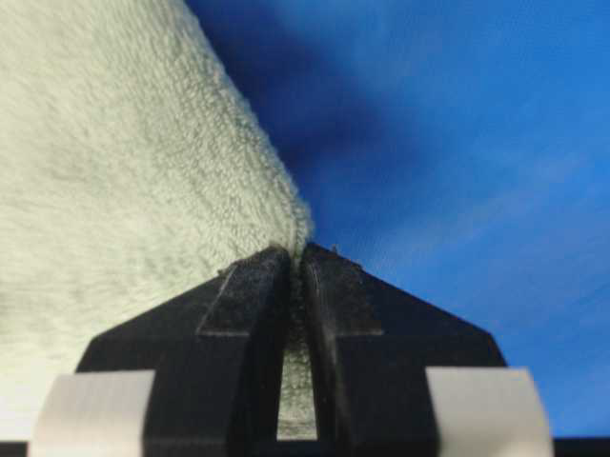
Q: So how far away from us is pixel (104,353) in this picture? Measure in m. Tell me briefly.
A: Around 0.083 meters.
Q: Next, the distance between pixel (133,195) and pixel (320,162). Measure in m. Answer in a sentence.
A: They're about 0.070 meters apart.
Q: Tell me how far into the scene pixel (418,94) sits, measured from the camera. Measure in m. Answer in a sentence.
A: I'd estimate 0.225 meters.
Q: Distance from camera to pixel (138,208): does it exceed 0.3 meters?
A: no
